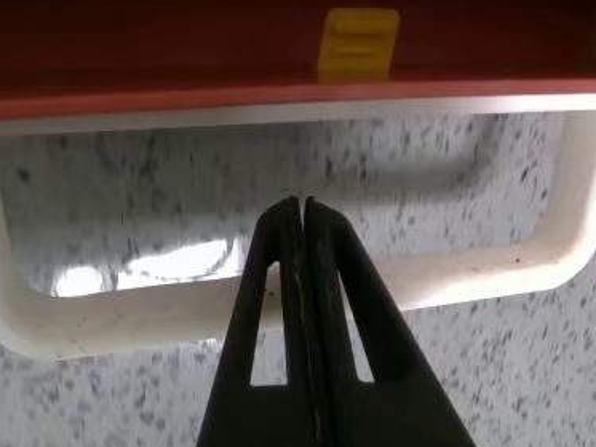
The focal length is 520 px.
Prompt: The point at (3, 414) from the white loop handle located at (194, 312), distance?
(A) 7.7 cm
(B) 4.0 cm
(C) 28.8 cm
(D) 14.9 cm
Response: A

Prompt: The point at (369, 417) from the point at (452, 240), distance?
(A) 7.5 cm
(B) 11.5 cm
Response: B

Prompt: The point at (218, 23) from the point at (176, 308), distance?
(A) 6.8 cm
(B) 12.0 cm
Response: A

